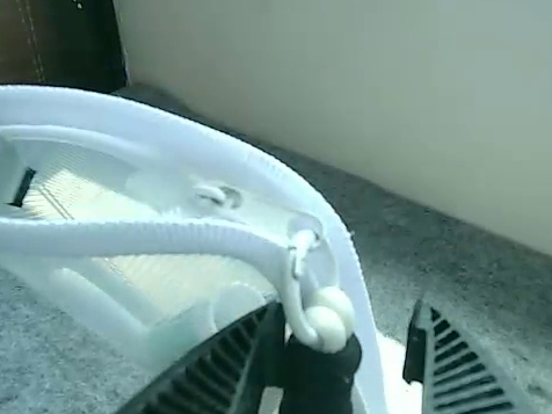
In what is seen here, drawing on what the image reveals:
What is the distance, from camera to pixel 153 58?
2.034ft

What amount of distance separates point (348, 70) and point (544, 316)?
0.25 metres

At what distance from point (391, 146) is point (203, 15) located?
0.763 ft

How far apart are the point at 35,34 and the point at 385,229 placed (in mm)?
437

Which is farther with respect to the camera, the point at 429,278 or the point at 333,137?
the point at 333,137

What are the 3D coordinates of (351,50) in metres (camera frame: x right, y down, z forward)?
(0.063, -0.129, 0.431)

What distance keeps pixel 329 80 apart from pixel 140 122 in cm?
34.5

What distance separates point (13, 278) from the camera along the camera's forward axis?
38.6 cm

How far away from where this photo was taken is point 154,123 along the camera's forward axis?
137mm

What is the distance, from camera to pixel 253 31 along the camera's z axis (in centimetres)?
49.5

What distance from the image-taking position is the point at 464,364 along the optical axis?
0.10 metres

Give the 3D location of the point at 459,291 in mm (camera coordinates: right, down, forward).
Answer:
(131, 60, 361)

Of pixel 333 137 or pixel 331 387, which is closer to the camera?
pixel 331 387

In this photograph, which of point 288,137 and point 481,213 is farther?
point 288,137

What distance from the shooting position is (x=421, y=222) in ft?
1.41

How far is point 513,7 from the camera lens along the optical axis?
0.33m

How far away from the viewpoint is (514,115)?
1.196 ft

